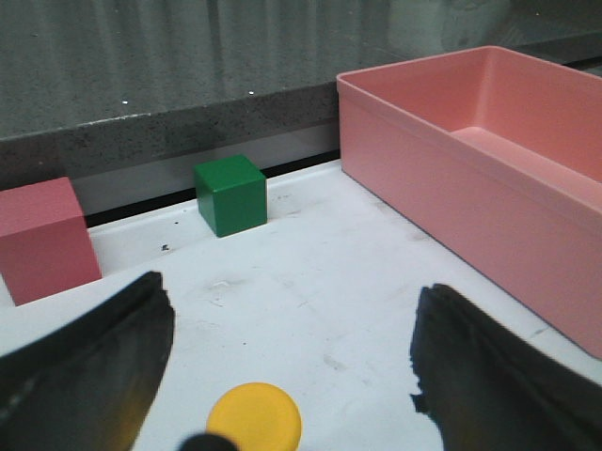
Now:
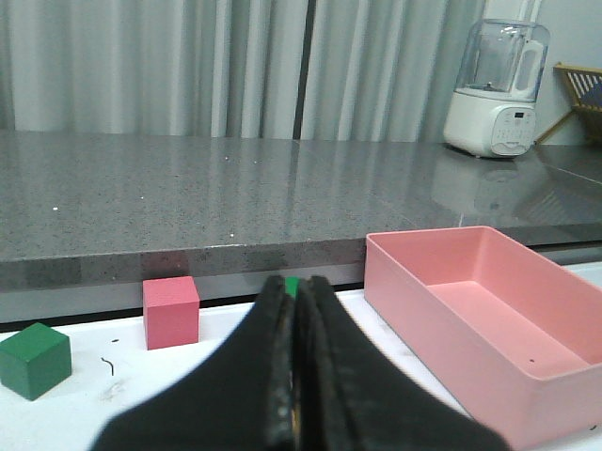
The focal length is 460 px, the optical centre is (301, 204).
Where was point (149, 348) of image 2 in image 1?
[16, 302]
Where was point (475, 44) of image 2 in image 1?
out of view
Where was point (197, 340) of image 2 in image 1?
[99, 275]
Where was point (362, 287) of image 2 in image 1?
[338, 156]
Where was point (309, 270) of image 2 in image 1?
[260, 143]
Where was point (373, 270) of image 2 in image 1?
[354, 127]
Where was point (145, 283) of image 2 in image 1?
out of view
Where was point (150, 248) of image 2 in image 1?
out of view
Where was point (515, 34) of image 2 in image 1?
out of view
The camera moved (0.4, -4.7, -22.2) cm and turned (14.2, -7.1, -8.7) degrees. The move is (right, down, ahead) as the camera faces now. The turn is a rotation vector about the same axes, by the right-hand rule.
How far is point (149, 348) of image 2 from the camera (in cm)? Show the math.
In image 1: (16, 302)
Lens distortion: small
Without the rotation = (16, 302) rotated by (-14.2, 7.1, 8.7) degrees = (53, 376)
Disparity in x = 53 - 149 = -96 px
Pixels from centre = 53 - 301 = -248 px
Depth = (focal length * move right - pixels from centre * move ahead) / disparity = (460 * 0.4 - (-248) * (-22.2)) / (-96) = (184 - 5505.6) / (-96) = -5321.6 / (-96) = 55.4 cm
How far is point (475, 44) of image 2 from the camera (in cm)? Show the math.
In image 1: out of view, so can't triangulate
Depth: about 127.6 cm
